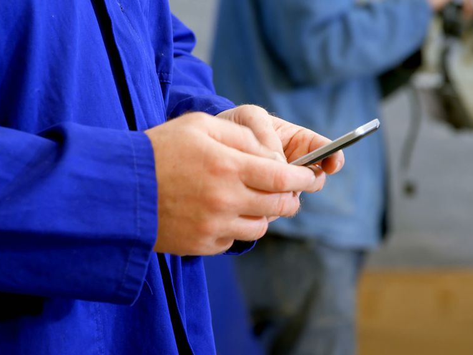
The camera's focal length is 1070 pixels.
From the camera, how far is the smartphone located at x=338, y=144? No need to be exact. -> I'd estimate 0.90 metres.
